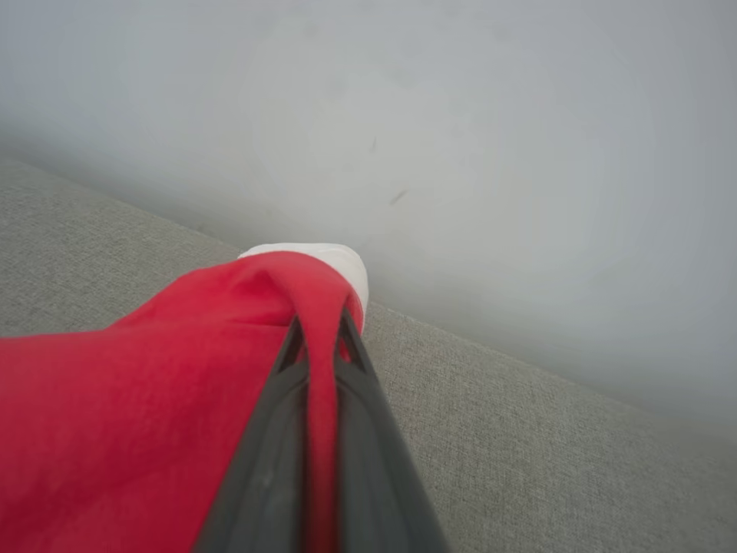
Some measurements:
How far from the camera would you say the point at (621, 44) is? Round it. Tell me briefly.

It's 21 centimetres away.

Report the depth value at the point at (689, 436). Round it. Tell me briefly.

Roughly 18 centimetres from the viewpoint.

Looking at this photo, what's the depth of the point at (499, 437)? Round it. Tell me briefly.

Somewhere near 15 centimetres.

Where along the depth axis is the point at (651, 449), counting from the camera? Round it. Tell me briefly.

Maybe 16 centimetres.

